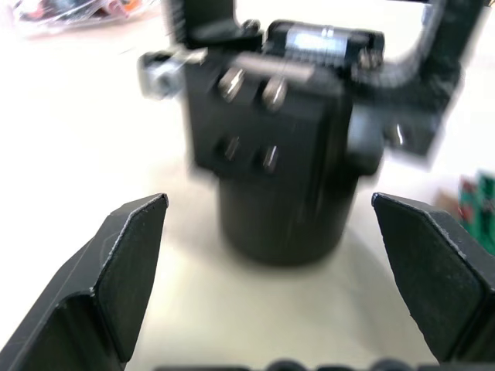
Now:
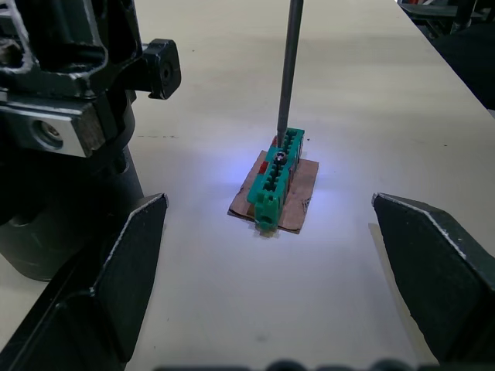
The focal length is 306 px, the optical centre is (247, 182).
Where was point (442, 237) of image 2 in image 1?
on the gripper
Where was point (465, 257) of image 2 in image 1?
on the gripper
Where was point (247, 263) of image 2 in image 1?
hidden
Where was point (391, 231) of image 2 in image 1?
on the gripper
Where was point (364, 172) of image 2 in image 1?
out of view
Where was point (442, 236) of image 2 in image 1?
on the gripper
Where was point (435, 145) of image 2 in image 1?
out of view
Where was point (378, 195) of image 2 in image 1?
on the gripper
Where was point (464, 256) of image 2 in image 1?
on the gripper
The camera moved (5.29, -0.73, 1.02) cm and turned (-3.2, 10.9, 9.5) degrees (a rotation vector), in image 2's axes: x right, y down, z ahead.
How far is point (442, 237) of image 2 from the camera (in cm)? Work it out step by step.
In image 1: it moves with the camera, so can't triangulate
Estimated depth: about 6.7 cm
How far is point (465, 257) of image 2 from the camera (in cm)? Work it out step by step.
In image 1: it moves with the camera, so can't triangulate
Estimated depth: about 6.2 cm
